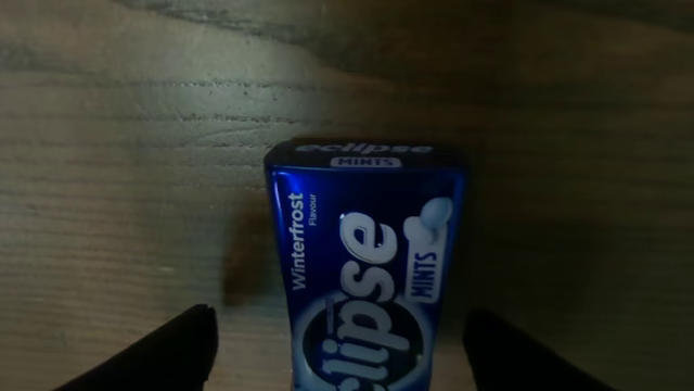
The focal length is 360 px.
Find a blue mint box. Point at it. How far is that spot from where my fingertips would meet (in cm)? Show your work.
Where the fingertips would meet: at (346, 308), depth ~ 9.9 cm
Blue mint box: at (368, 284), depth ~ 7.5 cm
Ahead = object depth - fingertip depth = 7.5 - 9.9 = -2.4 cm
Right of the fingertips ~ 0.5 cm
Down from the fingertips ~ -1.3 cm
Total distance = sqrt(ahead**2 + right**2 + down**2) = sqrt((-2.4)**2 + 0.5**2 + (-1.3)**2) = 2.8 cm
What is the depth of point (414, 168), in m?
0.067
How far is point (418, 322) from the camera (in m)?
0.078
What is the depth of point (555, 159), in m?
0.085
